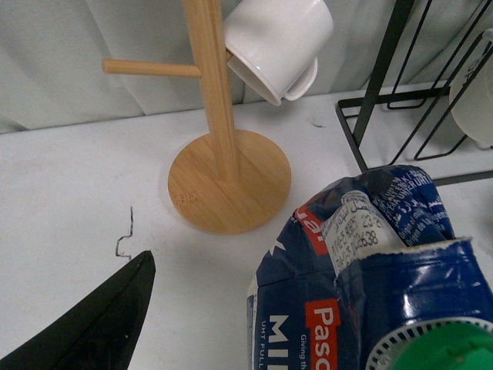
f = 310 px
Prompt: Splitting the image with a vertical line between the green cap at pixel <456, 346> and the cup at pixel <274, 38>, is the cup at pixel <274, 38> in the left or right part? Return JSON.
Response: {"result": "left"}

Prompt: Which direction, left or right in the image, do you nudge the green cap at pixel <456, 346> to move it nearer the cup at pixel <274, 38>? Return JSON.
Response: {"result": "left"}

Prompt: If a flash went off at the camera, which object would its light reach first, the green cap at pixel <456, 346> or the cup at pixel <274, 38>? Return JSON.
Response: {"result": "the green cap"}

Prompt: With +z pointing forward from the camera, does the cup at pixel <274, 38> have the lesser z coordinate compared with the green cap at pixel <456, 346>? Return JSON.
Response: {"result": "no"}

